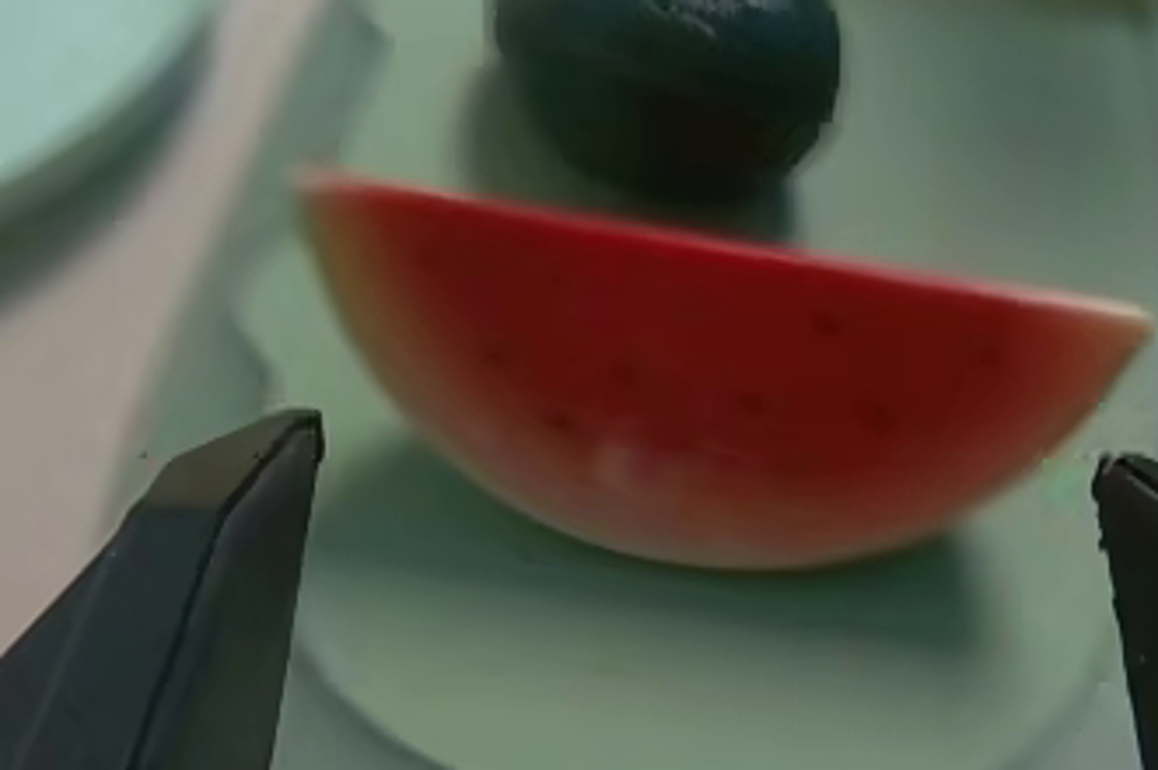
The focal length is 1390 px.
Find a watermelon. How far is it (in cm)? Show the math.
Position in the image: (690, 400)
Opposite edges: (354, 343), (1041, 457)
Apparent size = sqrt((1041 - 354)^2 + (457 - 343)^2) = 696 px
Actual size: about 10.7 cm
Distance from the camera = focal length * actual size / apparent size = 1390 * 10.7 / 696 = 21.4 cm
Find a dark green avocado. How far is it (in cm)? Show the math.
Position in the image: (669, 50)
Opposite edges: (505, 61), (837, 61)
Apparent size = 837 - 505 = 332 px
Actual size: about 6.8 cm
Distance from the camera = focal length * actual size / apparent size = 1390 * 6.8 / 332 = 28.5 cm
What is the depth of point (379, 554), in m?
0.25
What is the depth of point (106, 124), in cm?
30.8
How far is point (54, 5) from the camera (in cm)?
35.2
